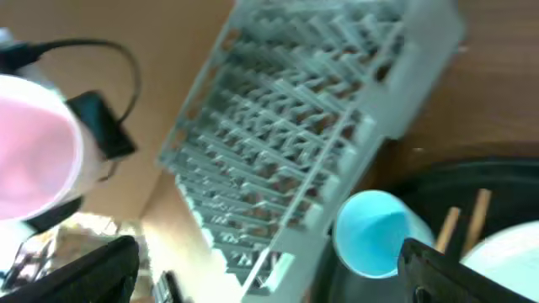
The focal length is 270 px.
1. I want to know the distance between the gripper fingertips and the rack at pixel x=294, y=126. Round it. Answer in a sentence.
From the fingertips, the distance to the rack at pixel x=294, y=126 comes to 39 cm.
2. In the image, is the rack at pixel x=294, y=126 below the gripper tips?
No.
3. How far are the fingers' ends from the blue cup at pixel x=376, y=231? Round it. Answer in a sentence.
The blue cup at pixel x=376, y=231 lies roughly 25 cm from the fingertips.
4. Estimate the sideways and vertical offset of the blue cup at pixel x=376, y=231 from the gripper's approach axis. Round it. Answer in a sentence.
The sideways and vertical offset from the gripper's axis to the blue cup at pixel x=376, y=231 is 12 cm right and 14 cm down.
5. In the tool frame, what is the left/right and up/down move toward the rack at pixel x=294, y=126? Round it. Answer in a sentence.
To line the gripper up with the rack at pixel x=294, y=126 in its own frame, it should move 4 cm right and 9 cm down.
